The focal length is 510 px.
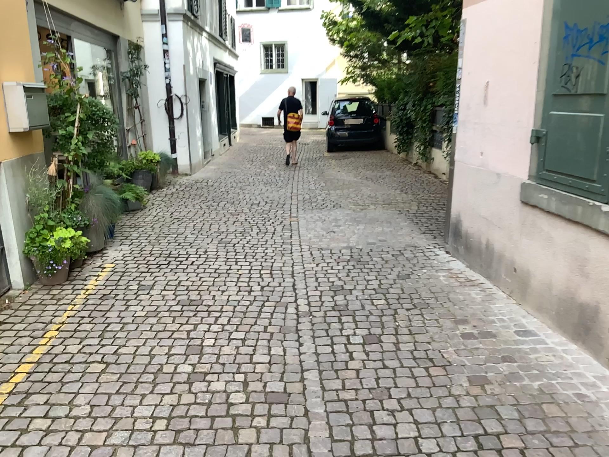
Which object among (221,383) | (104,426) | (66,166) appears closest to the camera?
(104,426)

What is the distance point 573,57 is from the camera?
2.89m

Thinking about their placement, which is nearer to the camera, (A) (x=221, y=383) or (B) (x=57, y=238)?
(A) (x=221, y=383)

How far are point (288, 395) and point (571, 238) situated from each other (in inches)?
74.9

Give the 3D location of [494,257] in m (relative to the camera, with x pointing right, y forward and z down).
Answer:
(1.53, 3.96, 0.22)

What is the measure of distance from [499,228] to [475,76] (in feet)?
4.28

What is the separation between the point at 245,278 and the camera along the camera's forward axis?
167 inches

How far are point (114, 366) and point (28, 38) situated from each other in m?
2.87

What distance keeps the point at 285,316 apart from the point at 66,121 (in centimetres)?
267

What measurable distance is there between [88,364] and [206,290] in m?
1.24

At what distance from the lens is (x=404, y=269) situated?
4.48m

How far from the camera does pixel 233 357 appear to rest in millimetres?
2959

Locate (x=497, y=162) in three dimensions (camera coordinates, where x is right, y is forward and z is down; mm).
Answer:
(1509, 3863, -510)

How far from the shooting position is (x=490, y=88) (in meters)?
3.95

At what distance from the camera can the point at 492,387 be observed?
261 centimetres

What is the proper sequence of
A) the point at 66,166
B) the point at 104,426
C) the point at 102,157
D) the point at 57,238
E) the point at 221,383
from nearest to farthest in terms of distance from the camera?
the point at 104,426, the point at 221,383, the point at 57,238, the point at 66,166, the point at 102,157

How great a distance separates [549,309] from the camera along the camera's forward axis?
3.24 m

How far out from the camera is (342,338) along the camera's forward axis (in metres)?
3.21

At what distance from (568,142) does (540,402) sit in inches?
59.4

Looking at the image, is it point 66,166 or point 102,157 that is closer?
point 66,166

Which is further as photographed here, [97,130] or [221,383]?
[97,130]

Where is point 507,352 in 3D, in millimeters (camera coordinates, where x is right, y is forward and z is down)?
(1214, 2965, 723)

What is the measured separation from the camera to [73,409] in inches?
95.8
